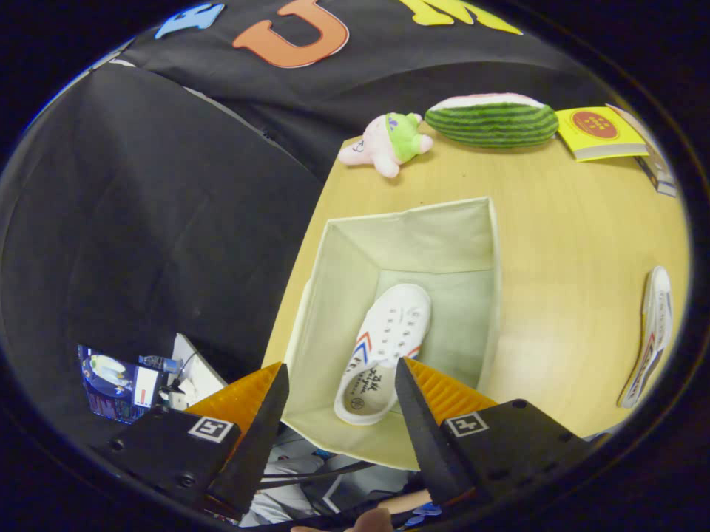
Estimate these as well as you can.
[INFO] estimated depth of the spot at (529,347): 10 inches.
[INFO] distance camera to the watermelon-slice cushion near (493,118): 12 inches.
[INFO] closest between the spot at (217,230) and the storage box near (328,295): The storage box near (328,295).
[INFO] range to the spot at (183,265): 29 inches.
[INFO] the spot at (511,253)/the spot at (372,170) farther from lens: The spot at (372,170).
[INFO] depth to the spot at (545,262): 11 inches.
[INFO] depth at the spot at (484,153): 16 inches.
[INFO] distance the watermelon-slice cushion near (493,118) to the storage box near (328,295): 18 inches.
